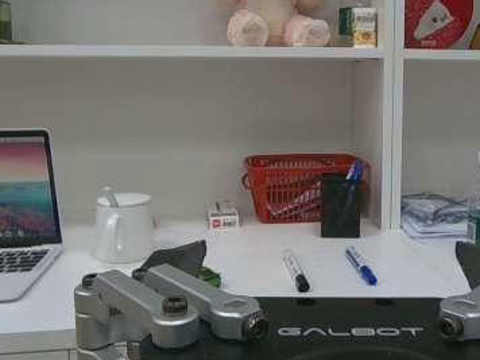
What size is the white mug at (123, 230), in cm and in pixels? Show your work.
True size ≈ 11.0 cm
Edge pixels: (123, 193), (123, 263)
Size in pixels = 263 - 193 = 70 px
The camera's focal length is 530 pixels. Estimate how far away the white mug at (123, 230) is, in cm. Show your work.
Depth = focal length · true size / size in pixels = 530 · 11.0 / 70 = 83.3 cm
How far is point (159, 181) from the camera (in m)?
1.169
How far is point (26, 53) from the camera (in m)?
0.879
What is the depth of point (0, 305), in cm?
66.6
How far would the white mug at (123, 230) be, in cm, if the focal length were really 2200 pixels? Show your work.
Depth = focal length · true size / size in pixels = 2200 · 11.0 / 70 = 345.7 cm
